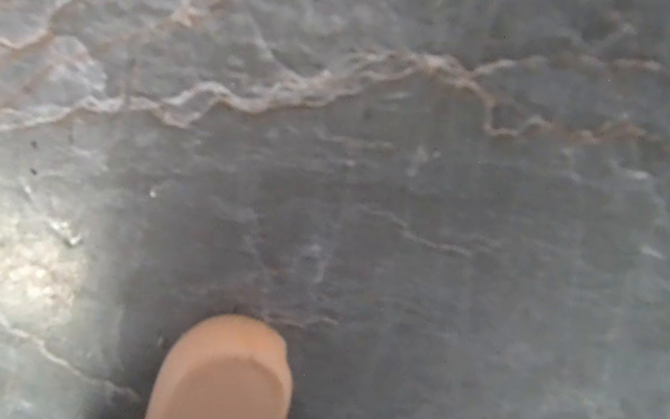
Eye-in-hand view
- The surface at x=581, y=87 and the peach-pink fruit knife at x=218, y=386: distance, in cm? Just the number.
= 7.1
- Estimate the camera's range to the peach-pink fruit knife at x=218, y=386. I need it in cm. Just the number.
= 7.8
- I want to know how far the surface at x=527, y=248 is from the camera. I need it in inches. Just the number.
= 3.8
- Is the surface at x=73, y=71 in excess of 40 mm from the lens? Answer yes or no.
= Yes.
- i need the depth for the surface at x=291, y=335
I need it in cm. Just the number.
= 9.0
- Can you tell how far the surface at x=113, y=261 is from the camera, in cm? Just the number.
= 7.8
